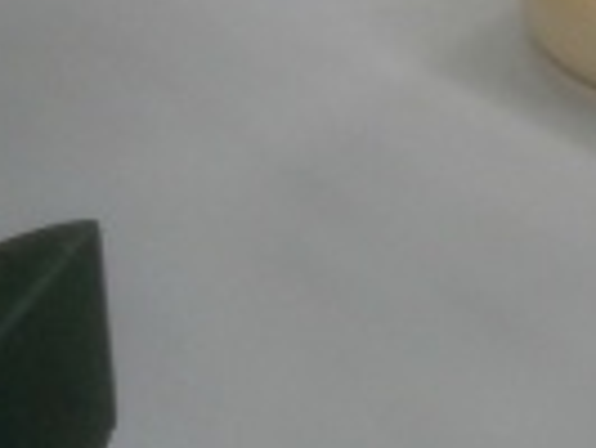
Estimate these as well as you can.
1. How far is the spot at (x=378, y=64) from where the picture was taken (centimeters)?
32.3 cm
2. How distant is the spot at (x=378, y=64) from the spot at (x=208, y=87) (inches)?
2.2 in
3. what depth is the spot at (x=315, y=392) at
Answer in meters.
0.228 m
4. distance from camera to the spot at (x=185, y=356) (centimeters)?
24.0 cm
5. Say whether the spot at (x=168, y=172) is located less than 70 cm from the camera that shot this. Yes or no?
yes
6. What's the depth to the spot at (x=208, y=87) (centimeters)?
32.3 cm
